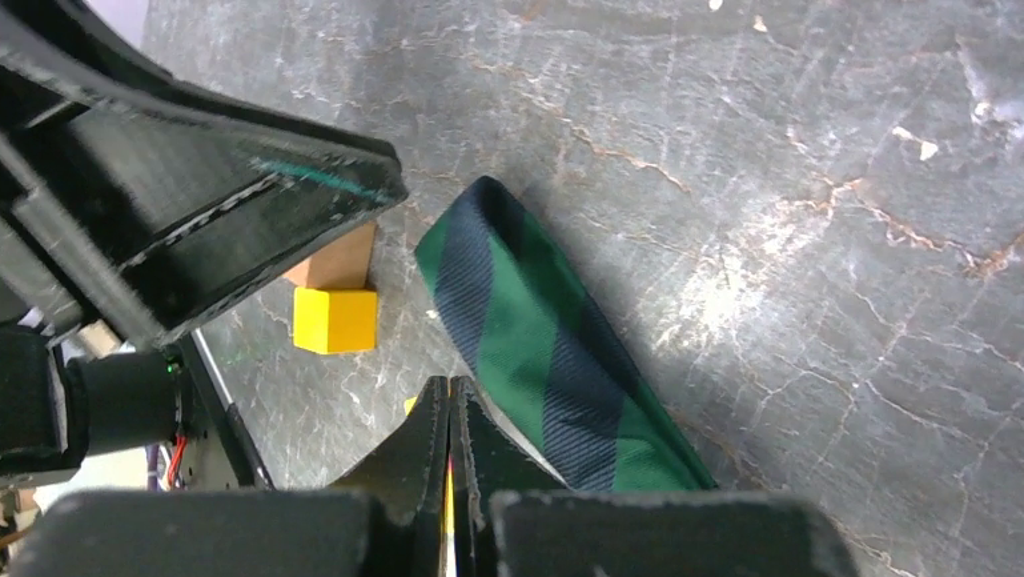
breadth of the yellow block seen at 336,313 (millimeters) ... 34
estimated depth of the dark green-and-navy plaid fabric necktie (millimeters) ... 158
